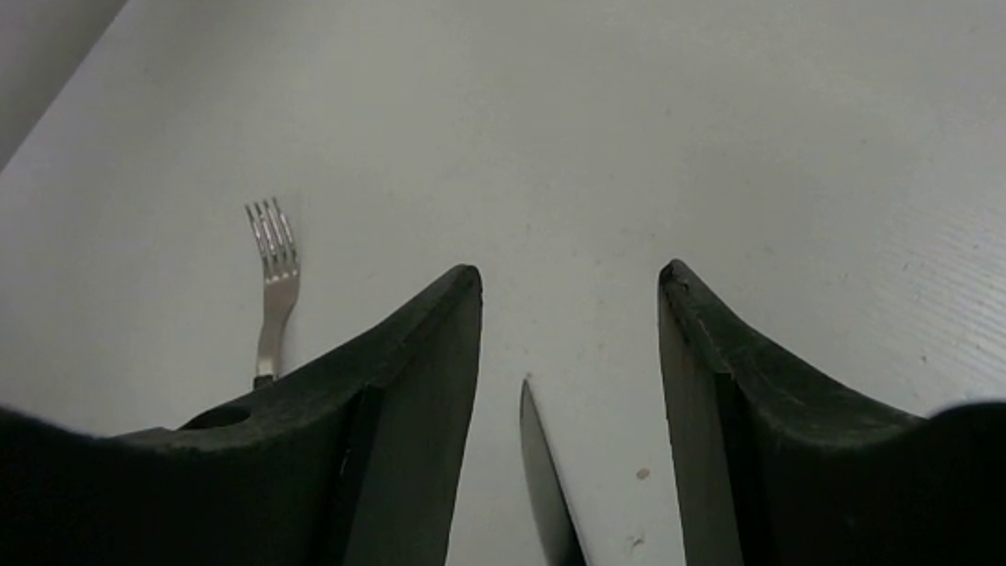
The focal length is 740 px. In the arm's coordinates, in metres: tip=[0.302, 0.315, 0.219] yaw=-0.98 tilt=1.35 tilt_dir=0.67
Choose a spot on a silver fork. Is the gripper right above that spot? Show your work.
Silver fork: at (270, 225)
Going straight down, the gripper lands at: (732, 418)
Offset right in the image ≈ -0.259 m
Offset up in the image ≈ 0.124 m
Image right, in the arm's axes = (cos(yaw), sin(yaw)) = (cos(-0.98), sin(-0.98)) = (0.557, -0.830)
Image up, in the arm's axes = (-sin(yaw), cos(yaw)) = (0.830, 0.557)
Move = offset right · image right + offset up · image up = -0.259 · (0.557, -0.830) + 0.124 · (0.830, 0.557) = (-0.041, 0.284) m
Goal = tip + move = (0.302, 0.315) + (-0.041, 0.284) = (0.261, 0.599) m
Length of the move = √((-0.041)² + 0.284²) = 0.287 m
Lined up (within 0.02 m)? 0.287 ≥ 0.02, so no
